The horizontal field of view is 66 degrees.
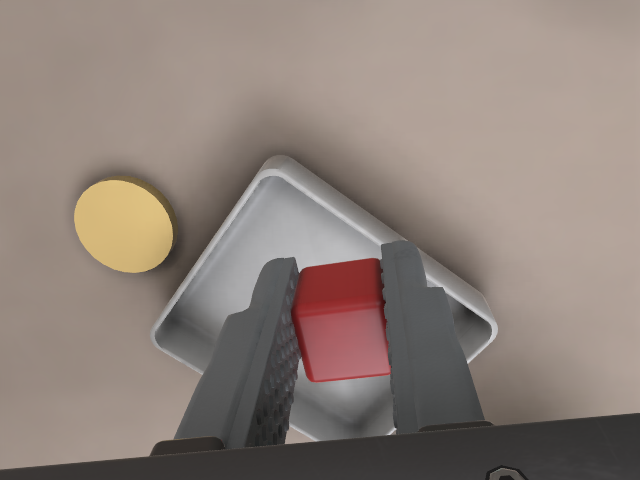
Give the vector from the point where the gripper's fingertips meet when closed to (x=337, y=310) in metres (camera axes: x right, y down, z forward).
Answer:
(-0.003, 0.007, -0.025)

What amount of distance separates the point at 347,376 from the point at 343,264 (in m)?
0.032

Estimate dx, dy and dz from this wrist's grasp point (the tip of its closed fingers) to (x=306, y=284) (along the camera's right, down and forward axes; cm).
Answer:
(-1.1, 0.1, -1.3)

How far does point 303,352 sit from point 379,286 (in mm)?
27

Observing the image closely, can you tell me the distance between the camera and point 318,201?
218 mm

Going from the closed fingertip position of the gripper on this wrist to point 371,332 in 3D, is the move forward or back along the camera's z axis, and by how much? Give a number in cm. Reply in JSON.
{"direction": "back", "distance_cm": 2.4}

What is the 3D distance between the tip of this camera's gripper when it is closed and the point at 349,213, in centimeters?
7.7

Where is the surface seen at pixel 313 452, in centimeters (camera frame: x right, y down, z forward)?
(-0.1, 2.7, 6.3)

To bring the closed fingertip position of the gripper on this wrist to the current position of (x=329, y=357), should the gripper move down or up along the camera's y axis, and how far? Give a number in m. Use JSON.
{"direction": "down", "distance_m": 0.020}

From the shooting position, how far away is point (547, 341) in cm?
27.4

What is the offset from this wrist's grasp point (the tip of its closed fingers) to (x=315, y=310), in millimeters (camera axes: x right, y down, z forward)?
(-8, 7, -24)

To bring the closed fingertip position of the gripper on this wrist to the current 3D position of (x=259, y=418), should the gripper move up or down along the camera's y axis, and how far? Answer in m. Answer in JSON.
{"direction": "down", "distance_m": 0.022}

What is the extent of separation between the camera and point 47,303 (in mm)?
287

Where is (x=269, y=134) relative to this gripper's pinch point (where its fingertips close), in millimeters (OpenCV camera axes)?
(-32, -63, 85)

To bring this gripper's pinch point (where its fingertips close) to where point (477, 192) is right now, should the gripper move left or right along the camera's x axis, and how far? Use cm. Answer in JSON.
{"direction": "right", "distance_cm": 7.0}

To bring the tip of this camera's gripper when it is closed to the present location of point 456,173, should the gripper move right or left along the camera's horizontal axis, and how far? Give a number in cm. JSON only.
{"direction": "right", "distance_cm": 5.9}

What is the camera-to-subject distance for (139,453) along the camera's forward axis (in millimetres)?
332

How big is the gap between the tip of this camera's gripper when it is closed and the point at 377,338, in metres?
0.028

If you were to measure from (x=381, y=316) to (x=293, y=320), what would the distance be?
23 mm

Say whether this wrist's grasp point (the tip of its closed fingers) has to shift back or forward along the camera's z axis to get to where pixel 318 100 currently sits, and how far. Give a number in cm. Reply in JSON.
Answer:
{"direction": "forward", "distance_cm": 7.7}
